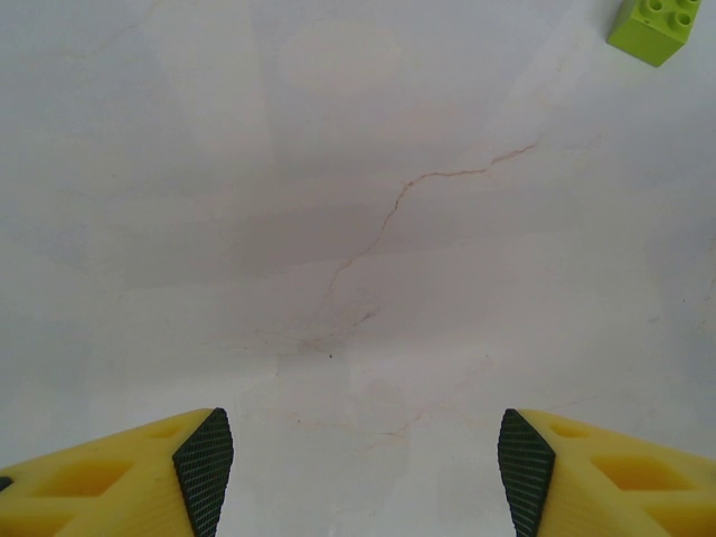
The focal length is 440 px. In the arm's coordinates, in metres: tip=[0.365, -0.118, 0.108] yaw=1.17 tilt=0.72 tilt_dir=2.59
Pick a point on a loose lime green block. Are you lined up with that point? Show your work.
Loose lime green block: at (655, 27)
Spot straight below the gripper: (338, 409)
Error right in the image ≈ 0.157 m
Error up in the image ≈ 0.181 m
Image right, in the arm's axes = (cos(yaw), sin(yaw)) = (cos(1.17), sin(1.17)) = (0.390, 0.921)
Image up, in the arm's axes = (-sin(yaw), cos(yaw)) = (-0.921, 0.390)
Move = error right × image right + error up × image up = 0.157 × (0.390, 0.921) + 0.181 × (-0.921, 0.390) = (-0.105, 0.215) m
New position = tip + move = (0.365, -0.118) + (-0.105, 0.215) = (0.260, 0.097) m
Length of the move = √((-0.105)² + 0.215²) = 0.239 m
Lined up (within 0.02 m)? 0.239 ≥ 0.02, so no
